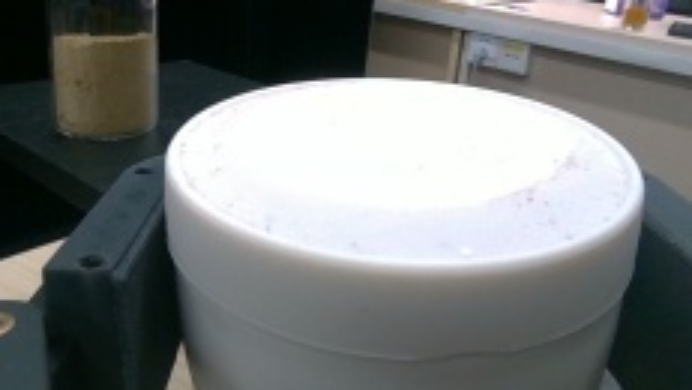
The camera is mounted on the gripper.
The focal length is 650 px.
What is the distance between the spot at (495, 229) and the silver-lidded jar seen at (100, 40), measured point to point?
30.2 centimetres

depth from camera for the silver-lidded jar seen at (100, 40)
32.0 centimetres

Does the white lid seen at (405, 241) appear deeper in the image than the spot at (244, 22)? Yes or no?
no

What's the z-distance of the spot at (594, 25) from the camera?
146.4 centimetres

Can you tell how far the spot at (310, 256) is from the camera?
6.1 centimetres

